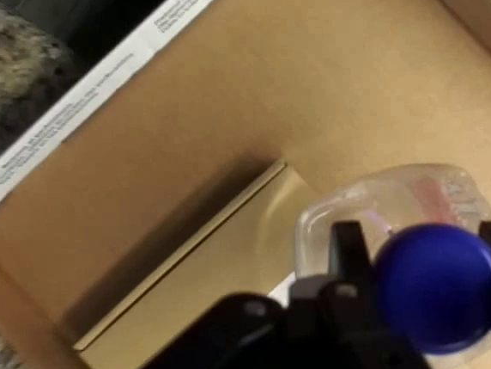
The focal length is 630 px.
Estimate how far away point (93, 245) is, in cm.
38.2
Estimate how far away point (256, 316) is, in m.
0.12
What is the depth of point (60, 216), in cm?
38.2
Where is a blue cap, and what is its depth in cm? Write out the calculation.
Pixel: (435, 268)
Edges: (437, 224), (437, 353)
Apparent size = 353 − 224 = 129 px
True size ≈ 3.0 cm
Distance = focal length × true size ÷ apparent size = 630 × 3.0 ÷ 129 = 14.7 cm
